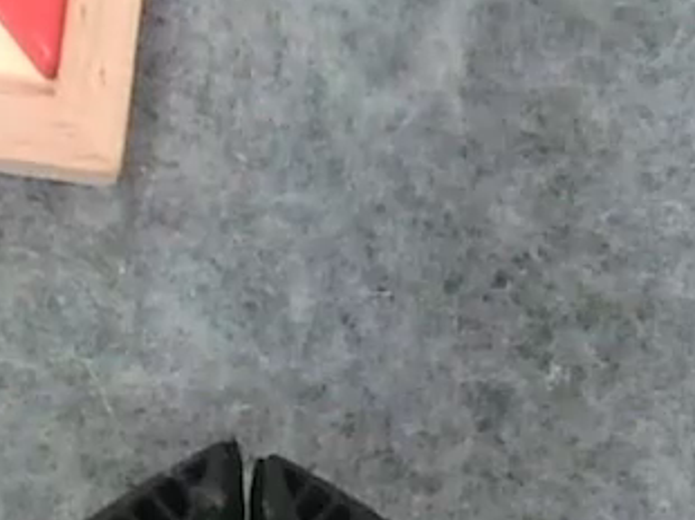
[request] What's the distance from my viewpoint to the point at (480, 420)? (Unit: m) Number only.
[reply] 0.150
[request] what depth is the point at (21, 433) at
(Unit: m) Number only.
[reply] 0.131
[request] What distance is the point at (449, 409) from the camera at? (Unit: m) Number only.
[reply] 0.149
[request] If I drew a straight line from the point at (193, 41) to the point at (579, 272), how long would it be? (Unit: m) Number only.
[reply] 0.068
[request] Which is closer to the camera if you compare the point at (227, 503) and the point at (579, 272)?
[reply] point at (227, 503)
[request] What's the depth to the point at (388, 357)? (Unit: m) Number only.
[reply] 0.147
